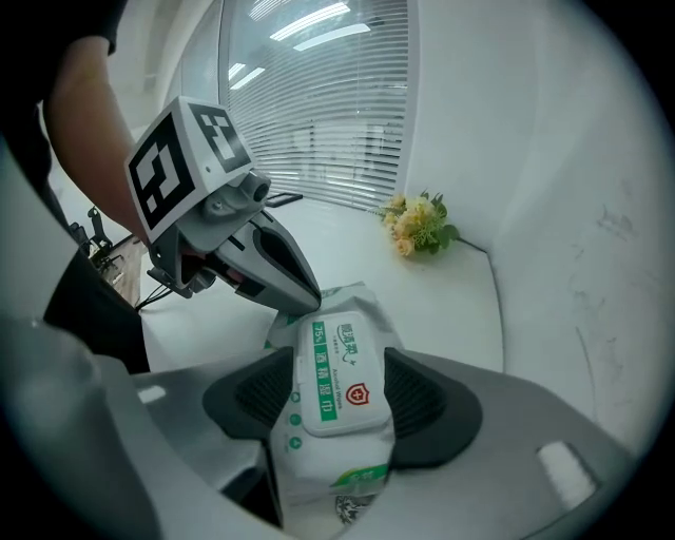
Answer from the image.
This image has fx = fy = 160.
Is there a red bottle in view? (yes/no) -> no
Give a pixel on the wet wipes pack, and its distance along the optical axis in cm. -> x=338, y=396, 9.4 centimeters
